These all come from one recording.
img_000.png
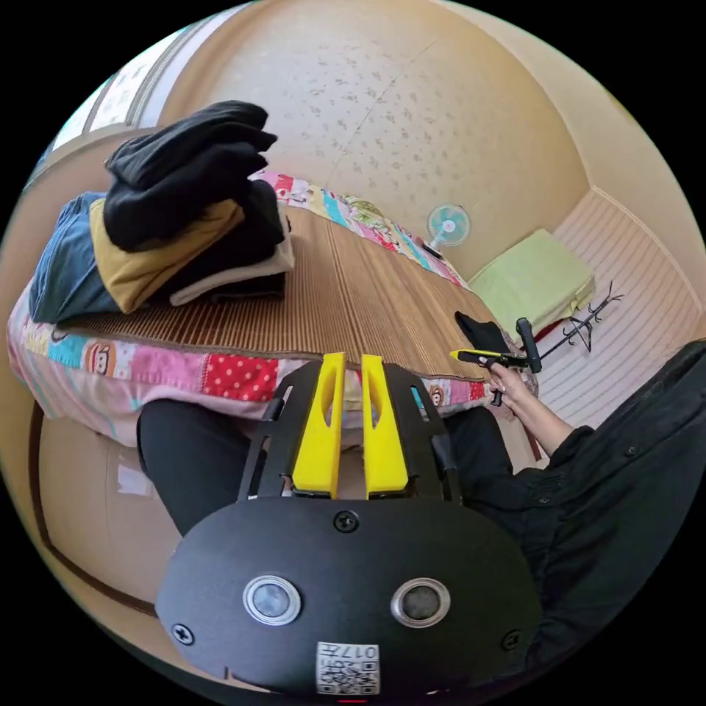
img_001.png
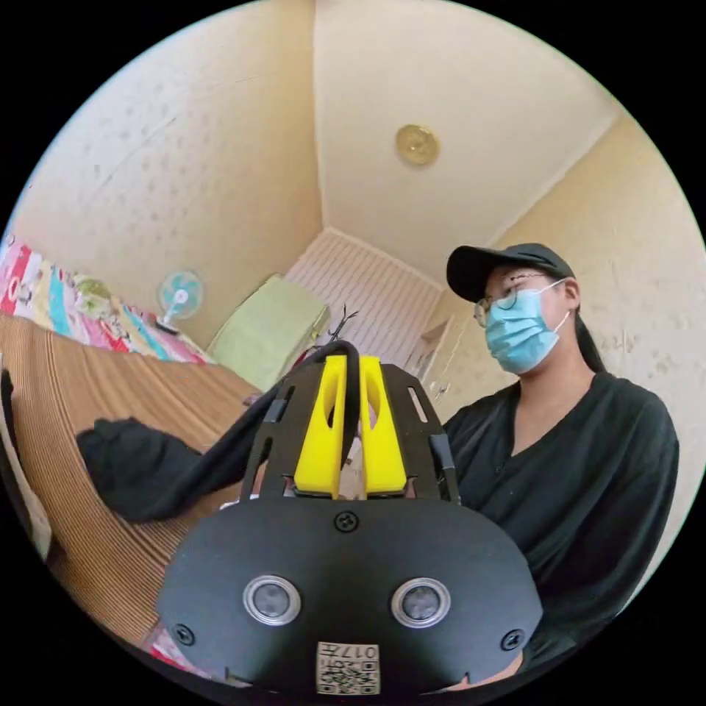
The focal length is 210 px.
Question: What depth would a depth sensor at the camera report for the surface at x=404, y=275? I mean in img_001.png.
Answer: Roughly 124.4 in.

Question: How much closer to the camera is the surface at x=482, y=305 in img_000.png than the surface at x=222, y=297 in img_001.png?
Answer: 24.1 in.

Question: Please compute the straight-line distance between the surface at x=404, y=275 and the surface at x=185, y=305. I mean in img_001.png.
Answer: Roughly 118.0 in.

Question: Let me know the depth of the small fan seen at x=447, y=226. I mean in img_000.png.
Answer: Roughly 57.3 in.

